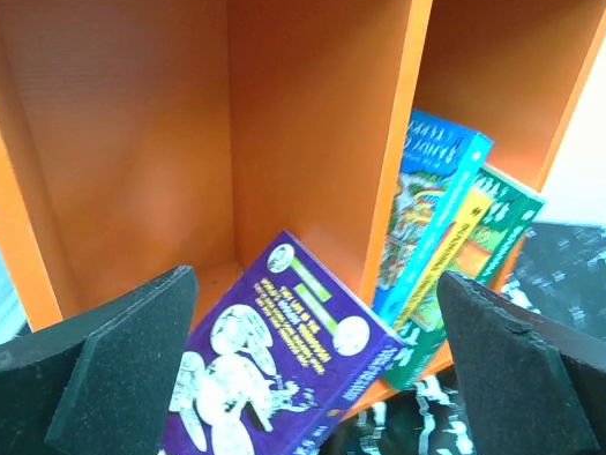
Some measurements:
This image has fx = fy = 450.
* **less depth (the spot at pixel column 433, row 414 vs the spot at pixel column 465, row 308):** spot at pixel column 465, row 308
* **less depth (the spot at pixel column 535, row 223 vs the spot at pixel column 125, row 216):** spot at pixel column 125, row 216
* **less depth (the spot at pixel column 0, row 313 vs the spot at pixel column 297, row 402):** spot at pixel column 297, row 402
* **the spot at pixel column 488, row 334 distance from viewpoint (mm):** 107
